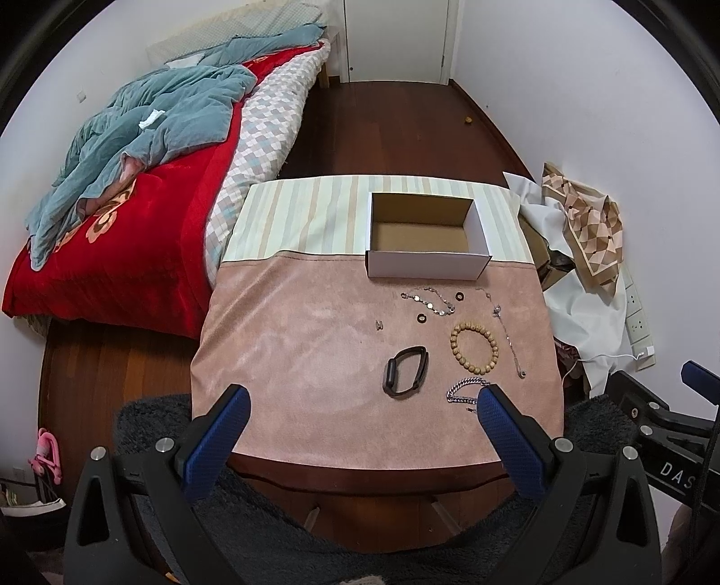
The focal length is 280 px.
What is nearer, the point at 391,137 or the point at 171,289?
the point at 171,289

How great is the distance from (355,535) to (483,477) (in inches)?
22.84

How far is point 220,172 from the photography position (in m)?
0.506

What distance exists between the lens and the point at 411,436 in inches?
13.01

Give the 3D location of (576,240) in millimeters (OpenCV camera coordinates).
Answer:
(743, -226, 725)

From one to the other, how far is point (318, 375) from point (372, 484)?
16.8cm

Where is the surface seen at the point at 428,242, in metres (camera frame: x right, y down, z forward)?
(0.114, -0.108, 0.458)

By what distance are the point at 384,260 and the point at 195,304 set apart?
1.353ft

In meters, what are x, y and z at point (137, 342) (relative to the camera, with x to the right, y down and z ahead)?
(-0.939, 0.154, 0.861)

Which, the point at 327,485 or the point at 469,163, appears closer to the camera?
the point at 327,485

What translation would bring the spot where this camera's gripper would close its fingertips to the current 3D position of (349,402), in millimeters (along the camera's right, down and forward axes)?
(-16, 94, 222)

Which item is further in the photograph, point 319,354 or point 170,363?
point 170,363

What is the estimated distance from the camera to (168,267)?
0.447 m

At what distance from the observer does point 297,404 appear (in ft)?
1.153

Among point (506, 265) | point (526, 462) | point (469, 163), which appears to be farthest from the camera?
point (469, 163)

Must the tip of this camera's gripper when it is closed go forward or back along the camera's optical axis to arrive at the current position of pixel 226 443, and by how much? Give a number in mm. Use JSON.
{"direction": "back", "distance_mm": 48}

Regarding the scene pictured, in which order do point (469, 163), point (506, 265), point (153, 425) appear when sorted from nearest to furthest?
point (153, 425)
point (506, 265)
point (469, 163)

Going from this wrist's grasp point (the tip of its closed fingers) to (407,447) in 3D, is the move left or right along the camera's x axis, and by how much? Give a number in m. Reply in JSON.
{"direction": "right", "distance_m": 0.059}

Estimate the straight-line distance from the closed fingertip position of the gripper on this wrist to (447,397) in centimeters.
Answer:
26.4

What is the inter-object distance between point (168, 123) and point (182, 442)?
0.877m

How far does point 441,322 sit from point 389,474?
0.229 metres

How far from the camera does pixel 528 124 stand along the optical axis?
38.59 inches

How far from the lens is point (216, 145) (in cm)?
55.8

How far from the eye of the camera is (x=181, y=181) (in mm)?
488

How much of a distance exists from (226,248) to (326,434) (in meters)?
0.377

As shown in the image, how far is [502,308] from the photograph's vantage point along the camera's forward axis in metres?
0.405

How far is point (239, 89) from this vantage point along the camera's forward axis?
63.5cm
